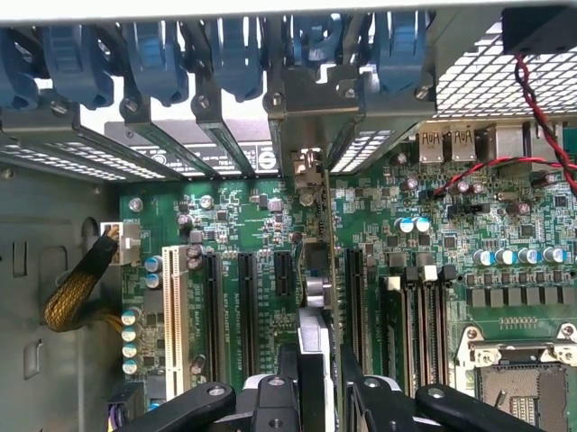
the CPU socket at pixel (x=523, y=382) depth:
20.3 centimeters
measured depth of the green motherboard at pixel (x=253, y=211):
20.8 centimeters
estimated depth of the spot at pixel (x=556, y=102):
15.7 centimeters
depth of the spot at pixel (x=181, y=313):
19.8 centimeters
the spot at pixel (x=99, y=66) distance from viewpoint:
9.0 centimeters
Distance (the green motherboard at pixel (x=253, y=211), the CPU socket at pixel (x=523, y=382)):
18.5 centimeters
